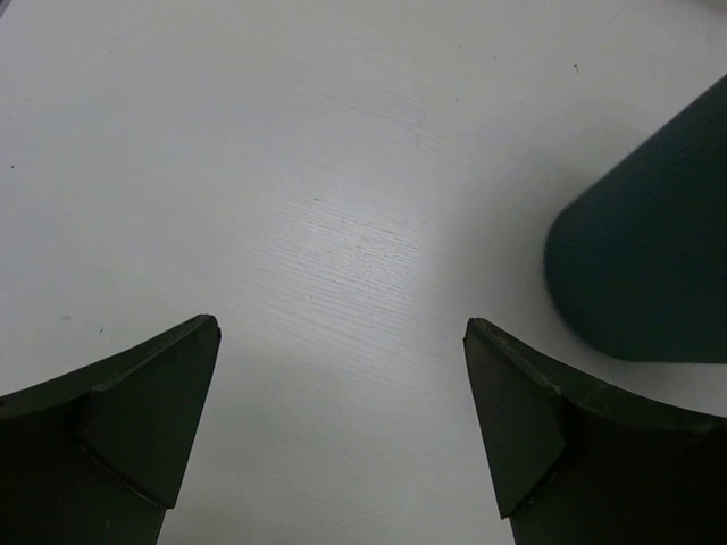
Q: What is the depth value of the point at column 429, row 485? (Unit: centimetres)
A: Maybe 35.8 cm.
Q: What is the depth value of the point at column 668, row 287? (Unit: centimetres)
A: Maybe 26.5 cm.
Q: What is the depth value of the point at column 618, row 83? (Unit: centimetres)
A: Maybe 45.6 cm.
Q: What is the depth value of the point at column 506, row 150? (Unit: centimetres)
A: Maybe 42.2 cm.
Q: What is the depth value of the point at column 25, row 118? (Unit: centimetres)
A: Maybe 36.1 cm.
